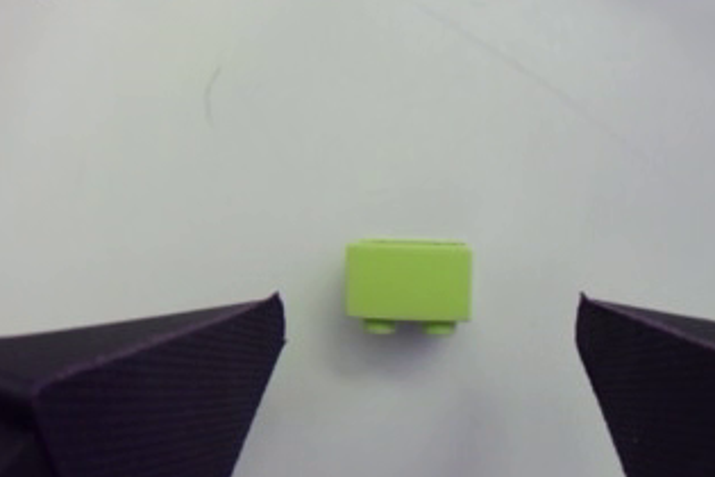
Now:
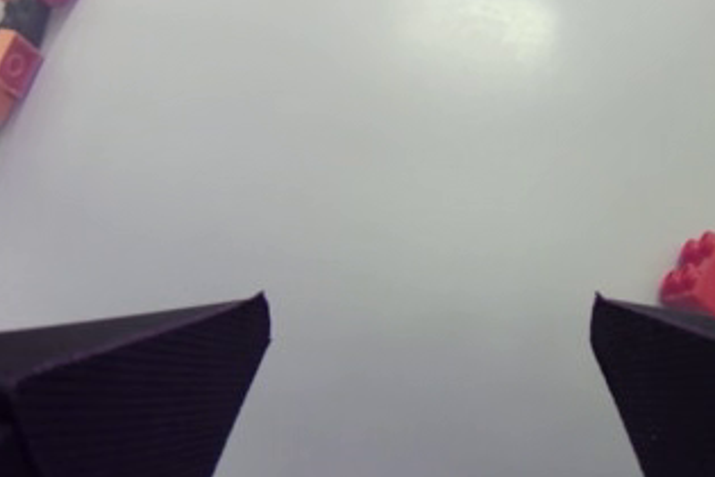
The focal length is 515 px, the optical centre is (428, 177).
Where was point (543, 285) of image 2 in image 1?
out of view
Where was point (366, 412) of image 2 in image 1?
[654, 141]
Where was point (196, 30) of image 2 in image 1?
out of view
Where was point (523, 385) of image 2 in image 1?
out of view
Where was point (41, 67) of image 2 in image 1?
out of view
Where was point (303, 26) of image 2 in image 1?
out of view
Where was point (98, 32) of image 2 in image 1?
out of view
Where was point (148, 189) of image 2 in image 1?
out of view
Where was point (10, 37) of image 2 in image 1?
out of view
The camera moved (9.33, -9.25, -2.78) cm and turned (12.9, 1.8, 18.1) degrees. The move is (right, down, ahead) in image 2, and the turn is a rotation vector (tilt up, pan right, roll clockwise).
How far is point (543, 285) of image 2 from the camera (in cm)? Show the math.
In image 1: out of view, so can't triangulate
Estimated depth ≈ 20.3 cm
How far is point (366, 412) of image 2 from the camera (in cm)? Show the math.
In image 1: (654, 141)
Lens distortion: too large to triangulate
Estimated depth ≈ 19.1 cm
